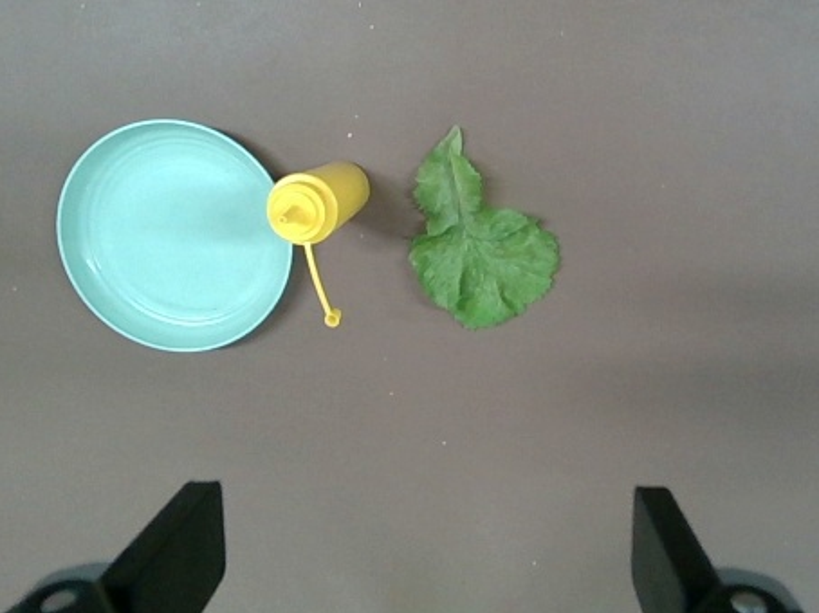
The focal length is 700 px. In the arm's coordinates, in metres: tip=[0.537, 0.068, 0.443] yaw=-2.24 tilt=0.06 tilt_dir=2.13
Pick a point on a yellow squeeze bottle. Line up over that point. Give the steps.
Yellow squeeze bottle: at (314, 201)
Spot straight below the gripper: (473, 229)
Error right in the picture ≈ -0.098 m
Error up in the picture ≈ 0.041 m
Picture right, in the arm's axes = (cos(yaw), sin(yaw)) = (cos(-2.24), sin(-2.24)) = (-0.620, -0.784)
Picture up, in the arm's axes = (-sin(yaw), cos(yaw)) = (0.784, -0.620)
Move = error right × picture right + error up × picture up = -0.098 × (-0.620, -0.784) + 0.041 × (0.784, -0.620) = (0.093, 0.051) m
New position = tip + move = (0.537, 0.068) + (0.093, 0.051) = (0.630, 0.119) m
Length of the move = √(0.093² + 0.051²) = 0.106 m
Lined up before the move (within 0.02 m)? 0.106 ≥ 0.02, so no
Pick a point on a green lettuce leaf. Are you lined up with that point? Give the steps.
Green lettuce leaf: at (486, 262)
Spot straight below the gripper: (473, 229)
Error right in the picture ≈ 0.010 m
Error up in the picture ≈ -0.029 m
Picture right, in the arm's axes = (cos(yaw), sin(yaw)) = (cos(-2.24), sin(-2.24)) = (-0.620, -0.784)
Picture up, in the arm's axes = (-sin(yaw), cos(yaw)) = (0.784, -0.620)
Move = error right × picture right + error up × picture up = 0.010 × (-0.620, -0.784) + (-0.029) × (0.784, -0.620) = (-0.029, 0.010) m
New position = tip + move = (0.537, 0.068) + (-0.029, 0.010) = (0.508, 0.078) m
Length of the move = √((-0.029)² + 0.010²) = 0.031 m
Lined up (within 0.02 m)? 0.031 ≥ 0.02, so no
